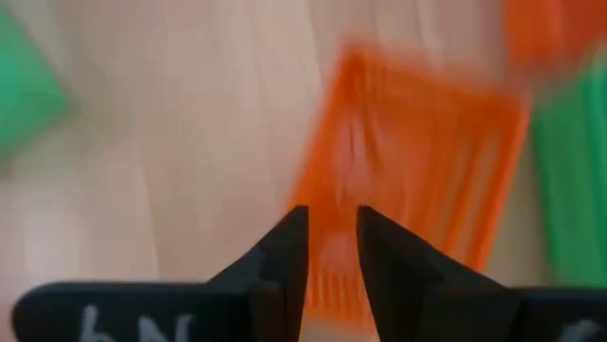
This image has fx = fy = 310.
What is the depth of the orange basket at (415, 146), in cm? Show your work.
Real size: about 15.2 cm
Opposite edges: (302, 170), (494, 232)
Size in the image = sqrt((494 - 302)^2 + (232 - 170)^2) = 202 px
Depth = focal length * real size / size in the image = 310 * 15.2 / 202 = 23.3 cm
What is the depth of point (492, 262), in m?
0.227
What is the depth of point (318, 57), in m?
0.231
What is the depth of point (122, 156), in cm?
22.5
